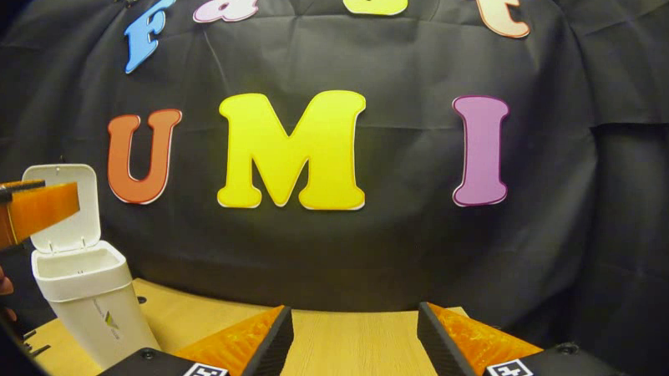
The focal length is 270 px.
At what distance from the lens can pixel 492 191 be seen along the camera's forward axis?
0.586 meters

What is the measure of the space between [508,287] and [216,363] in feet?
2.670

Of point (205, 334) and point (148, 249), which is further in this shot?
point (148, 249)

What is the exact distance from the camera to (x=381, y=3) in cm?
59.1

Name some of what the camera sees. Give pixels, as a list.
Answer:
- bin [85, 303]

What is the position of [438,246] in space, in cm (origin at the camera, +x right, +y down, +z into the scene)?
(25.9, 16.6, 62.3)

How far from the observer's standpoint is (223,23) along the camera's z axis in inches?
23.14

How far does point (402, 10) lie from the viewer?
1.937ft

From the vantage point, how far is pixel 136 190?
2.062 ft

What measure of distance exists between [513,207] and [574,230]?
0.870 ft

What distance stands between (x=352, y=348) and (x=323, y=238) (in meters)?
0.316

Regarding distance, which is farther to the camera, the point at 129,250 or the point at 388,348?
the point at 129,250

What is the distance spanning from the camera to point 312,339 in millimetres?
557

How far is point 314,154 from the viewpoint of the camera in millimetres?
608

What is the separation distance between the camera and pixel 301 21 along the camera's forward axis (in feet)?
1.971

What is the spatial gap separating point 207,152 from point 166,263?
1.320 feet

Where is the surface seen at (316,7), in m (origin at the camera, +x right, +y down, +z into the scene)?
(-0.062, -0.579, 0.596)
